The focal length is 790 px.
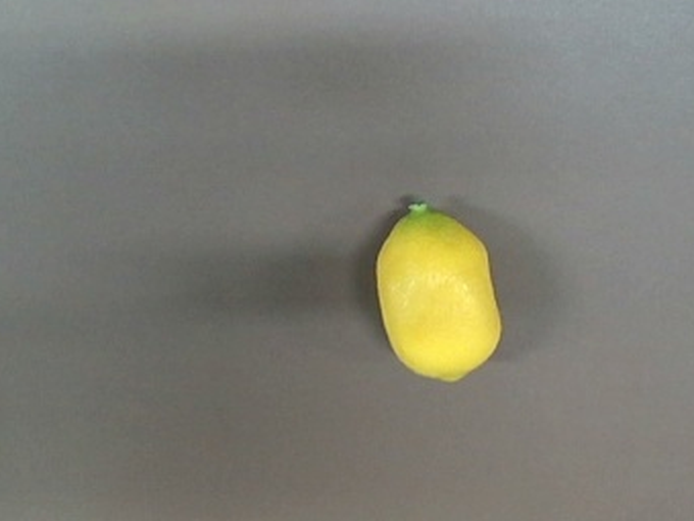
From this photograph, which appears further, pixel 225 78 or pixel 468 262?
pixel 225 78

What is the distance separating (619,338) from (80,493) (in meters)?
0.355

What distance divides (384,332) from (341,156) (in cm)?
10.1

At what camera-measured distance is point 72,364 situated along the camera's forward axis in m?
0.492

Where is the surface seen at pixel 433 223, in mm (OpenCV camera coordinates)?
(44, -18, 394)

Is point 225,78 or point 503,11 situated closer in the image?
point 503,11

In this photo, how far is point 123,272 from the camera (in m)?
0.466

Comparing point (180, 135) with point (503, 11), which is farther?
point (180, 135)

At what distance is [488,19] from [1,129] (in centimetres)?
26.8

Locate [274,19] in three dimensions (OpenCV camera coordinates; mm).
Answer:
(-35, -119, 407)

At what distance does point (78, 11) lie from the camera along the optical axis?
1.391 ft

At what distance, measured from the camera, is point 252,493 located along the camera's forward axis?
49.9 cm

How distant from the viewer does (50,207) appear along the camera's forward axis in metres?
0.461

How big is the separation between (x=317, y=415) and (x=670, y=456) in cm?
21.0

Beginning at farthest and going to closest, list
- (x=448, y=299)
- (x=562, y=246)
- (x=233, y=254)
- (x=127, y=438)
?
(x=127, y=438), (x=233, y=254), (x=562, y=246), (x=448, y=299)

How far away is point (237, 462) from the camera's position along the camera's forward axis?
0.493 metres

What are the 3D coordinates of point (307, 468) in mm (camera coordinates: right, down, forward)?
(-24, 129, 486)

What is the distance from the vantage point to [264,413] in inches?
18.84

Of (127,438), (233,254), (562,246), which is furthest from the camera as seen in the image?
(127,438)

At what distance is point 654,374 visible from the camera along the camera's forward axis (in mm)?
426

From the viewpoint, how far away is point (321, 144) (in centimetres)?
42.2

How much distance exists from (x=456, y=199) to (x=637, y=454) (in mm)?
186

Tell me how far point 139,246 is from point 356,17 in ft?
0.575
